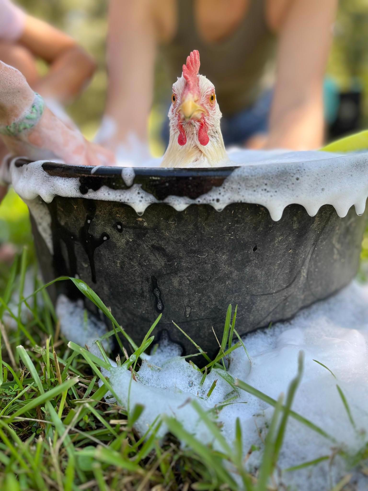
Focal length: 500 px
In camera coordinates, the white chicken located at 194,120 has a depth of 60.3 cm.
